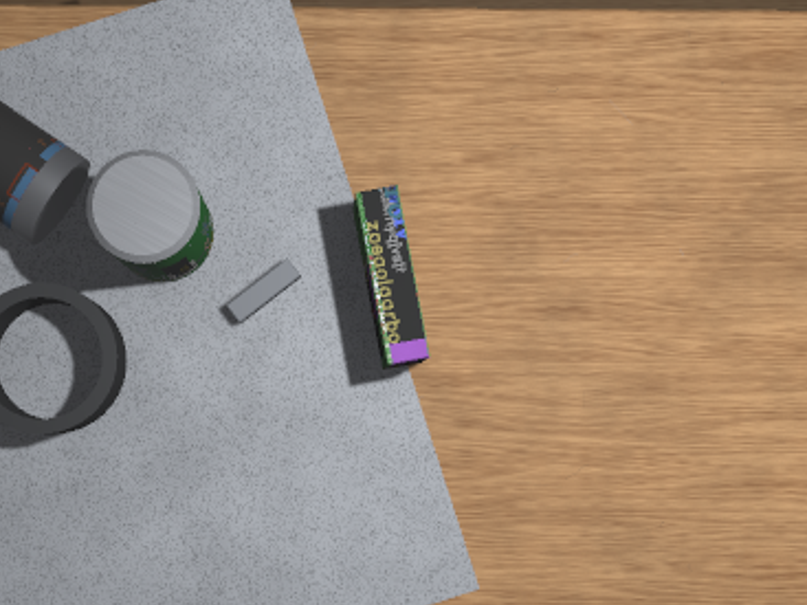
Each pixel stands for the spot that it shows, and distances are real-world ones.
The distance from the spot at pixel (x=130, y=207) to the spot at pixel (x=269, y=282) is 0.13 m.
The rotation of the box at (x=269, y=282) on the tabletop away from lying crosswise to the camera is 38 degrees.
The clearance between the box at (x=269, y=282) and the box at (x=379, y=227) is 0.04 m.
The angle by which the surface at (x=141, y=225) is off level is 0 degrees.
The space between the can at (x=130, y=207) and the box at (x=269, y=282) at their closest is 0.03 m.
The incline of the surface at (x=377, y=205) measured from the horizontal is 0 degrees.
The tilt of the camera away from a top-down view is 6 degrees.
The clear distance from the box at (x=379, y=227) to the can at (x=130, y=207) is 0.09 m.
